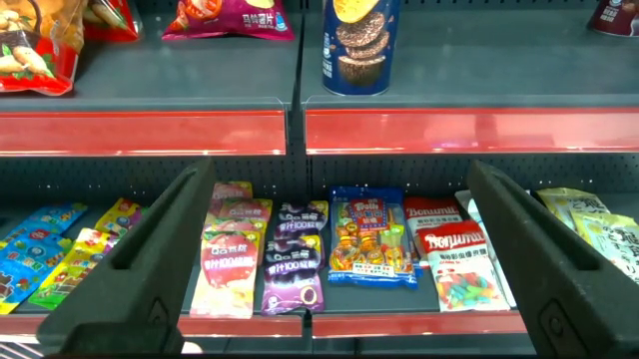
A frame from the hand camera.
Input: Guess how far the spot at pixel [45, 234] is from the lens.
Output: 698 millimetres
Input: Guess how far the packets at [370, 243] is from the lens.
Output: 629 millimetres
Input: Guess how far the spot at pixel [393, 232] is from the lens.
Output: 650 millimetres
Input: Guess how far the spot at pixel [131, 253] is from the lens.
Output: 81 millimetres
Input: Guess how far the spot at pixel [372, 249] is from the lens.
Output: 620 millimetres
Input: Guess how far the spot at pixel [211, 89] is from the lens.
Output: 305 millimetres
